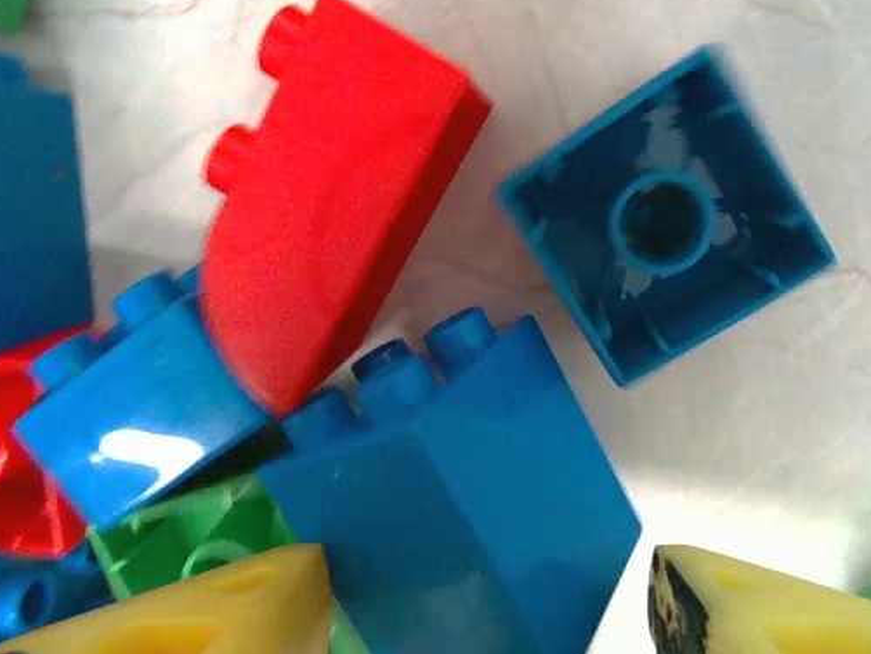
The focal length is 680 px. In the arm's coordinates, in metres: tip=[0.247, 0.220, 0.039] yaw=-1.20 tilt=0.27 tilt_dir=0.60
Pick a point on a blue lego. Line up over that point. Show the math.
Blue lego: at (663, 217)
Spot straight below the gripper: (490, 580)
Offset right in the image ≈ 0.024 m
Offset up in the image ≈ 0.049 m
Image right, in the arm's axes = (cos(yaw), sin(yaw)) = (cos(-1.20), sin(-1.20)) = (0.362, -0.932)
Image up, in the arm's axes = (-sin(yaw), cos(yaw)) = (0.932, 0.362)
Move = offset right * image right + offset up * image up = 0.024 * (0.362, -0.932) + 0.049 * (0.932, 0.362) = (0.054, -0.005) m
Goal = tip + move = (0.247, 0.220) + (0.054, -0.005) = (0.301, 0.215) m
Length of the move = sqrt(0.054^2 + (-0.005)^2) = 0.054 m
Lined up before the move (within 0.02 m)? 0.054 >= 0.02, so no
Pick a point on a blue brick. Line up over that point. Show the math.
Blue brick: at (11, 268)
Spot straight below the gripper: (490, 580)
Offset right in the image ≈ -0.070 m
Offset up in the image ≈ 0.042 m
Image right, in the arm's axes = (cos(yaw), sin(yaw)) = (cos(-1.20), sin(-1.20)) = (0.362, -0.932)
Image up, in the arm's axes = (-sin(yaw), cos(yaw)) = (0.932, 0.362)
Move = offset right * image right + offset up * image up = -0.070 * (0.362, -0.932) + 0.042 * (0.932, 0.362) = (0.014, 0.080) m
Goal = tip + move = (0.247, 0.220) + (0.014, 0.080) = (0.261, 0.300) m
Length of the move = sqrt(0.014^2 + 0.080^2) = 0.081 m
Lined up before the move (within 0.02 m)? 0.081 >= 0.02, so no
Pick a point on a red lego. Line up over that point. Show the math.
Red lego: at (335, 186)
Spot straight below the gripper: (490, 580)
Offset right in the image ≈ -0.017 m
Offset up in the image ≈ 0.054 m
Image right, in the arm's axes = (cos(yaw), sin(yaw)) = (cos(-1.20), sin(-1.20)) = (0.362, -0.932)
Image up, in the arm's axes = (-sin(yaw), cos(yaw)) = (0.932, 0.362)
Move = offset right * image right + offset up * image up = -0.017 * (0.362, -0.932) + 0.054 * (0.932, 0.362) = (0.044, 0.035) m
Goal = tip + move = (0.247, 0.220) + (0.044, 0.035) = (0.291, 0.255) m
Length of the move = sqrt(0.044^2 + 0.035^2) = 0.056 m
Lined up before the move (within 0.02 m)? 0.056 >= 0.02, so no
